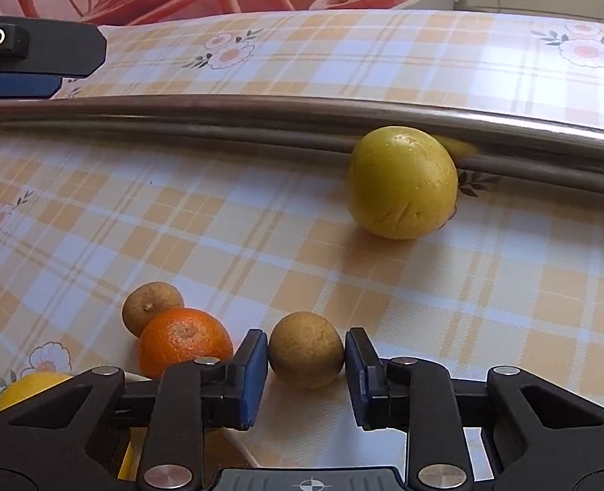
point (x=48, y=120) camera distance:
36cm.
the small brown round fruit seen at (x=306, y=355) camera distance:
13cm.
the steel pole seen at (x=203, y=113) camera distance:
26cm.
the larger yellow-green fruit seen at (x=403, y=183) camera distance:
17cm.
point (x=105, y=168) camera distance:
31cm.
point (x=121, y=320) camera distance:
22cm.
